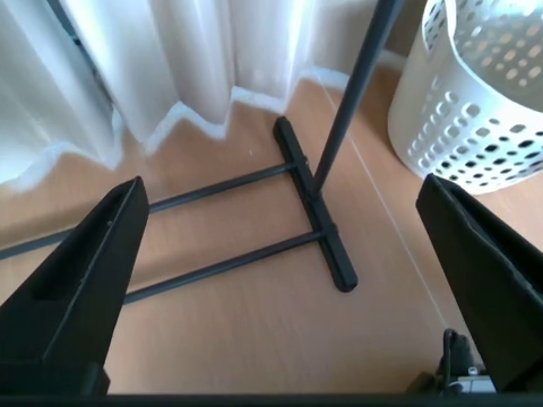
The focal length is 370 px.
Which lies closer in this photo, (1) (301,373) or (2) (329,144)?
(2) (329,144)

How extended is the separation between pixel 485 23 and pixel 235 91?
0.560 metres

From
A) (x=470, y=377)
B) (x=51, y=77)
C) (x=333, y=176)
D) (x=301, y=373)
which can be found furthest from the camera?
(x=333, y=176)

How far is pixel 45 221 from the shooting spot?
765mm

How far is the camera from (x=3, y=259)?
2.398 feet

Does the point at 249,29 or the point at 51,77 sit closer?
the point at 51,77

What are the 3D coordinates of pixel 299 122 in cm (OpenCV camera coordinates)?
(6.6, -19.4, 89.2)

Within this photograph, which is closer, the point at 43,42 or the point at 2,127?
the point at 43,42

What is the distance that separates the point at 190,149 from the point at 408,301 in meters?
0.568

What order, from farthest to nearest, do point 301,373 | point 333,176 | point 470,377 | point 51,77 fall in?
point 333,176 → point 301,373 → point 51,77 → point 470,377

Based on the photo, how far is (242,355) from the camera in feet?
2.248

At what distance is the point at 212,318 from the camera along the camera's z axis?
708 mm

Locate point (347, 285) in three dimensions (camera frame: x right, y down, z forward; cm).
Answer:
(14.7, 15.8, 72.3)

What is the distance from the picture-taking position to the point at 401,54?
94.3cm

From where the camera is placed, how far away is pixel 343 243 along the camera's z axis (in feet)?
2.553

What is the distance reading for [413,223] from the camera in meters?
0.801

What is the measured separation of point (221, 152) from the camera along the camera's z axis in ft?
2.795

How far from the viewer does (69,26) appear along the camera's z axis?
549 mm

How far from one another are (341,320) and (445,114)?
416 millimetres

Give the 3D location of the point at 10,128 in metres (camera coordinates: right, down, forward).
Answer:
(-0.504, -0.146, 0.694)

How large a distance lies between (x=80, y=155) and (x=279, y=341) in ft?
1.951

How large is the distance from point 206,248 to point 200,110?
305 mm

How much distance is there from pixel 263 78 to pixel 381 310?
546mm
